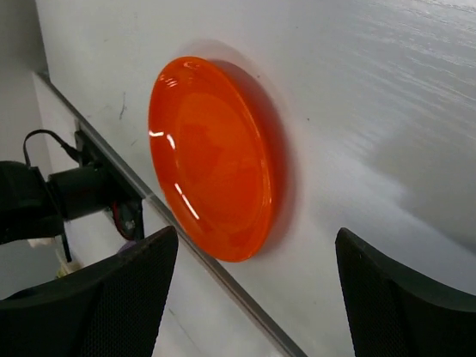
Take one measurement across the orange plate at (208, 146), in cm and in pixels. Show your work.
True size ≈ 14.7 cm
Opposite edges: (184, 58), (240, 260)
Size in the image = √((240 − 184)² + (260 − 58)²) = 210 px
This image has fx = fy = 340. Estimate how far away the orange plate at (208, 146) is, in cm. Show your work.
Depth = focal length × true size / size in the image = 340 × 14.7 / 210 = 23.8 cm
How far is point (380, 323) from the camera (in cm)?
9.1
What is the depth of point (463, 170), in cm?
13.5
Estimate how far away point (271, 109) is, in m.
0.203
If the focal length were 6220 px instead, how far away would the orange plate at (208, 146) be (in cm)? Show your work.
Depth = focal length × true size / size in the image = 6220 × 14.7 / 210 = 435.4 cm
